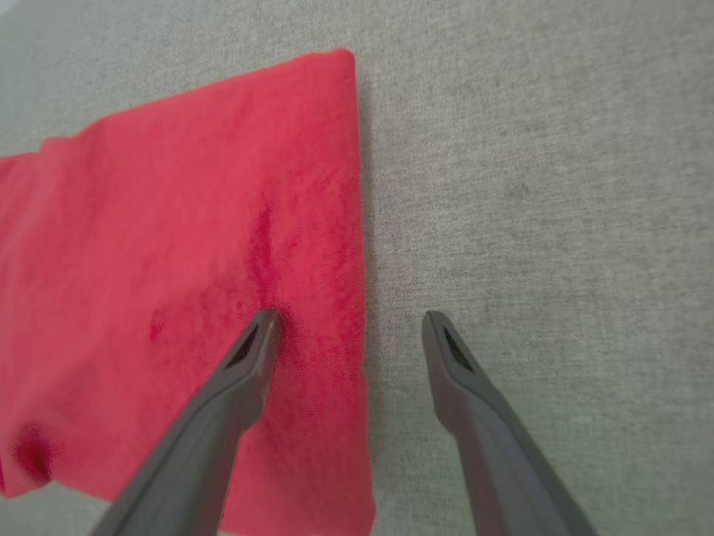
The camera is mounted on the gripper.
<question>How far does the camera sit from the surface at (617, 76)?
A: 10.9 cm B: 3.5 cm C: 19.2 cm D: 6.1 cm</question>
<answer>A: 10.9 cm</answer>
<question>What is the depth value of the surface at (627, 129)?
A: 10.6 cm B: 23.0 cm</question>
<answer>A: 10.6 cm</answer>
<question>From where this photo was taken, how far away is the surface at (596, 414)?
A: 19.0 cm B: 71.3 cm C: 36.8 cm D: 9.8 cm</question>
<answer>D: 9.8 cm</answer>
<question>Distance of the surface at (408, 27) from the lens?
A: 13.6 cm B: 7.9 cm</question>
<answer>A: 13.6 cm</answer>
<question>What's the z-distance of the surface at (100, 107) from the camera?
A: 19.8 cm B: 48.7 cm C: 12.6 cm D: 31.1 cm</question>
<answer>A: 19.8 cm</answer>
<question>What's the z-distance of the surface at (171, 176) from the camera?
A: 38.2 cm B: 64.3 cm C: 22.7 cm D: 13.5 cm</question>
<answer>D: 13.5 cm</answer>
